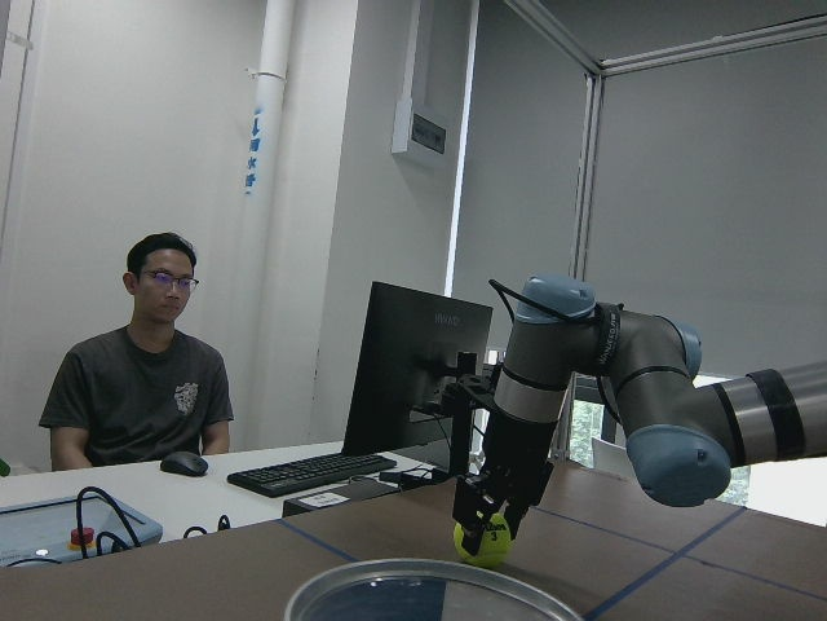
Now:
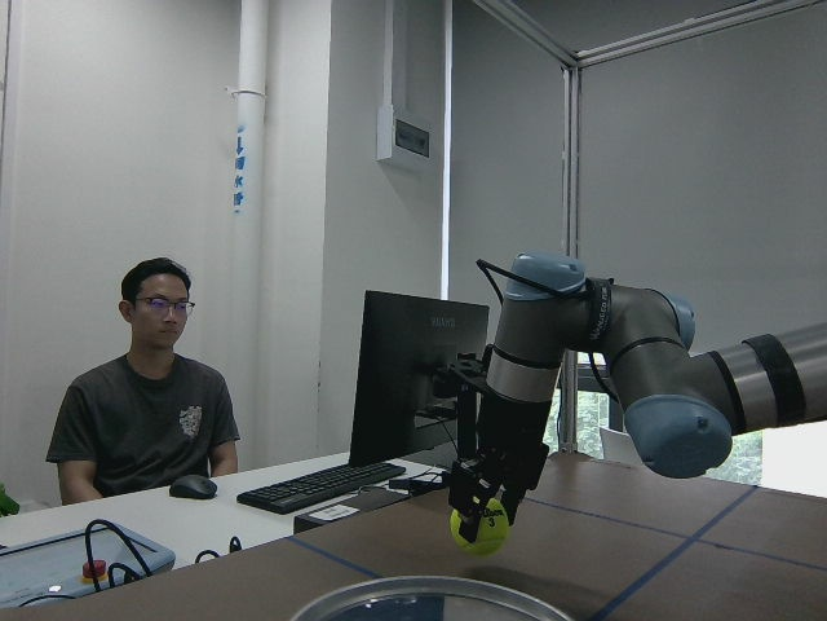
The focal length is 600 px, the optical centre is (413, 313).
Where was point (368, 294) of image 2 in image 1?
[375, 285]
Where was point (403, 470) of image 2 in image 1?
[394, 463]
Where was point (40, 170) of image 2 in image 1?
[55, 135]
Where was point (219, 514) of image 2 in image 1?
[208, 492]
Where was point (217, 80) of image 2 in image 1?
[238, 60]
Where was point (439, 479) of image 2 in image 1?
[430, 475]
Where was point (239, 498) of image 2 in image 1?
[230, 478]
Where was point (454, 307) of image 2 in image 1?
[458, 306]
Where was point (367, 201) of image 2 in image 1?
[379, 193]
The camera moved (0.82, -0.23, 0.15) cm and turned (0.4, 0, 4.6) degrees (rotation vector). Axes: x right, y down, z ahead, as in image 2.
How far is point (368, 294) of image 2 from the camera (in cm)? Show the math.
Match in image 1: (375, 285)
Lens distortion: small
Corrected for the turn = (375, 285) rotated by (-0.4, 0, -4.6) degrees = (373, 292)
Parallax in x = 373 − 368 = 5 px, too small to triangulate
Estimated depth ≈ 104.8 cm
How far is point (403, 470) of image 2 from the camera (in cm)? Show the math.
Match in image 1: (394, 463)
Lens distortion: small
Corrected for the turn = (394, 463) rotated by (-0.4, 0, -4.6) degrees = (406, 468)
Parallax in x = 406 − 403 = 3 px, too small to triangulate
Estimated depth ≈ 151.6 cm
